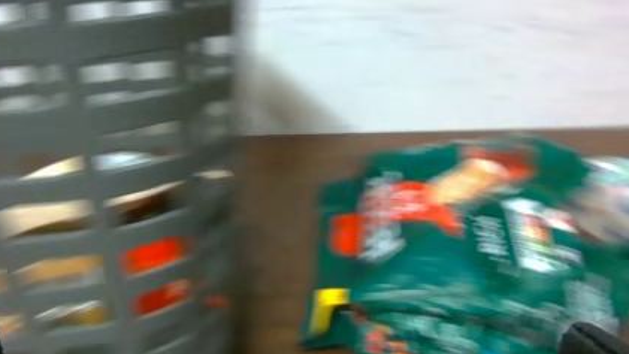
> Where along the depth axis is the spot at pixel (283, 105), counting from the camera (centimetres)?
Roughly 61.0 cm
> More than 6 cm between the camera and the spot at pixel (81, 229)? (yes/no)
Yes
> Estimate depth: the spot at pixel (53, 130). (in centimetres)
Roughly 13.1 cm
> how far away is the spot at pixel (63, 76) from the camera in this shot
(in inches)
Roughly 4.9 in
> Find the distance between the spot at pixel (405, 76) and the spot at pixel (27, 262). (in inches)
Roughly 20.3 in
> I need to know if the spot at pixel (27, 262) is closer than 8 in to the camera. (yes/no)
Yes
